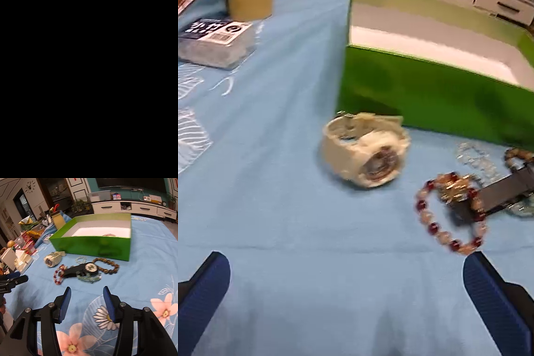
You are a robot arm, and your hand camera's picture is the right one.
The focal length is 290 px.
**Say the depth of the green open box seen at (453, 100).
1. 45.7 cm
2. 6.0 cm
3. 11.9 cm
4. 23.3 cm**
4

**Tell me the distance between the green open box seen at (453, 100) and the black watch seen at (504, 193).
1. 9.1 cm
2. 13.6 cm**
1

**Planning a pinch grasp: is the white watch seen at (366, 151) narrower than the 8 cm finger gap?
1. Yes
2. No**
1

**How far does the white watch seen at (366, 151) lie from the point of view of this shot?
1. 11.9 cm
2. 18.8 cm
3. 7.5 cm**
2

